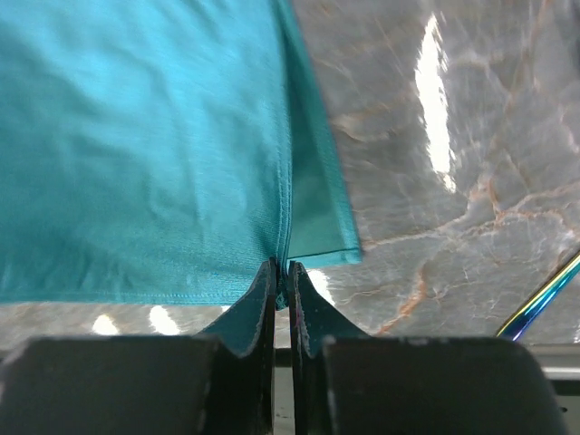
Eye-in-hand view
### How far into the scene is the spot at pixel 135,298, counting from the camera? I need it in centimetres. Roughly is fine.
About 27 cm

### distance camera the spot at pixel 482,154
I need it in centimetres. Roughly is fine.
About 16 cm

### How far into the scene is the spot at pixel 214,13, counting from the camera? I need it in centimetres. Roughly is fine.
About 15 cm

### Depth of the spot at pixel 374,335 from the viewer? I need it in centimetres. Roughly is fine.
About 24 cm

